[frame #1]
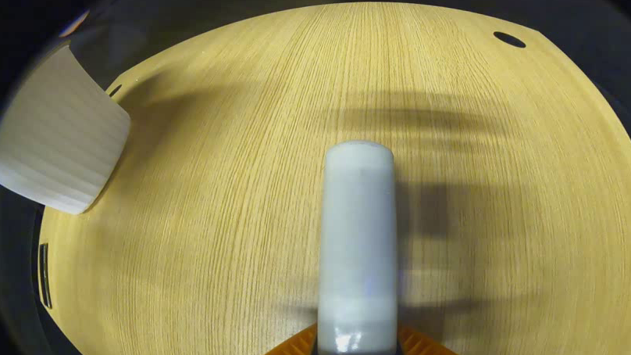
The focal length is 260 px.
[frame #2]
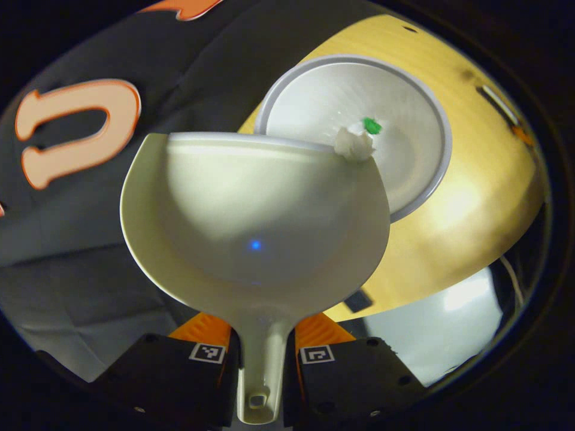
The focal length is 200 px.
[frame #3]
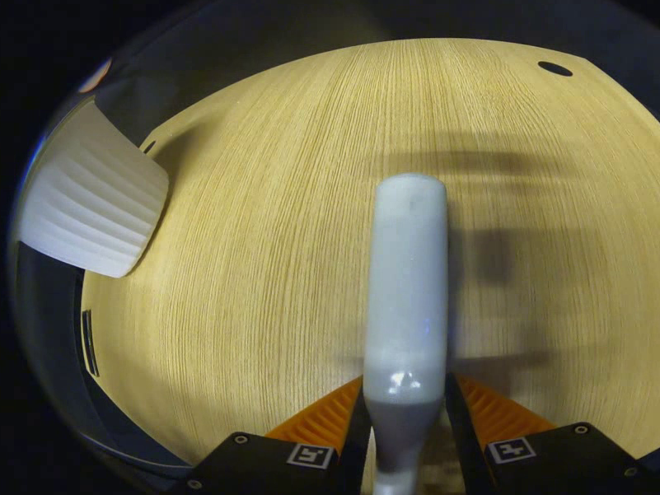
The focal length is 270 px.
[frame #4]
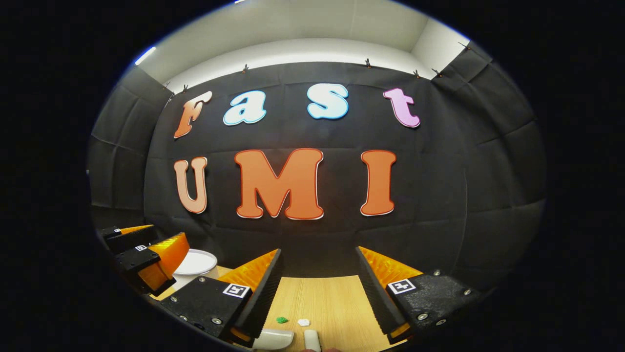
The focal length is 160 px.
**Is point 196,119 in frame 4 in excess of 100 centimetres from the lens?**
No

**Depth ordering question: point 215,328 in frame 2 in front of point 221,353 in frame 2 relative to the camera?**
No

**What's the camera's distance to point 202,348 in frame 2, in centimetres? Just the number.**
5.6

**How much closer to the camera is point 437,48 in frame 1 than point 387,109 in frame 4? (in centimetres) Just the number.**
32.7

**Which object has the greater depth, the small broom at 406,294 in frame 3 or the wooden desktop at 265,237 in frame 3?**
wooden desktop

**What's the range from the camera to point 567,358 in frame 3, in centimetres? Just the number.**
9.5

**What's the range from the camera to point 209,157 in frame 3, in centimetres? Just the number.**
29.4

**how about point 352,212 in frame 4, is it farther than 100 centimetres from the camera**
No

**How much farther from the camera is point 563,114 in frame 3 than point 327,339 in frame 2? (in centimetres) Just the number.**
7.0

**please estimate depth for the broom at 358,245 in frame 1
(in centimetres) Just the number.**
10.3

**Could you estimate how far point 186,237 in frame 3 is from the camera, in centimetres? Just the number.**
24.7

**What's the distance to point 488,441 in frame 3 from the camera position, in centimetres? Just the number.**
5.2

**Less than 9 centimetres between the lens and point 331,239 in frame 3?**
No

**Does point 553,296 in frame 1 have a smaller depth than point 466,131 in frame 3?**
Yes

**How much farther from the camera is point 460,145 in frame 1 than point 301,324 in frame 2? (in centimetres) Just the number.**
7.3

